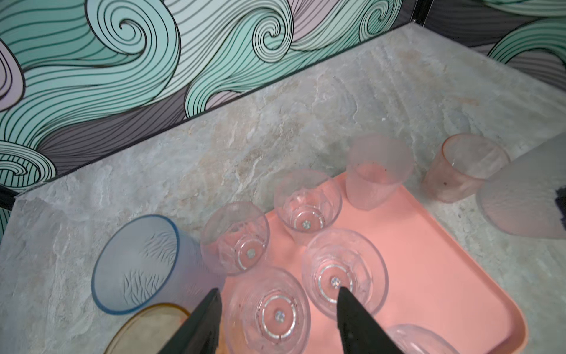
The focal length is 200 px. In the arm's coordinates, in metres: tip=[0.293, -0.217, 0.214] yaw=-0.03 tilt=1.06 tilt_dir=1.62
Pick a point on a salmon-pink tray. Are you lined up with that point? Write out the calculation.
Salmon-pink tray: pixel (445, 296)
Going straight down, the gripper lands at: (300, 311)
Error right in the picture ≈ 0.185 m
Error up in the picture ≈ 0.014 m
Picture right, in the arm's axes = (cos(yaw), sin(yaw)) = (cos(-0.03), sin(-0.03)) = (1.000, -0.030)
Picture up, in the arm's axes = (-sin(yaw), cos(yaw)) = (0.030, 1.000)
Move = error right · picture right + error up · picture up = 0.185 · (1.000, -0.030) + 0.014 · (0.030, 1.000) = (0.185, 0.008) m
Goal = tip + move = (0.293, -0.217) + (0.185, 0.008) = (0.478, -0.209) m
Distance to move = √(0.185² + 0.008²) = 0.185 m
Lined up (within 0.02 m)? 0.185 ≥ 0.02, so no
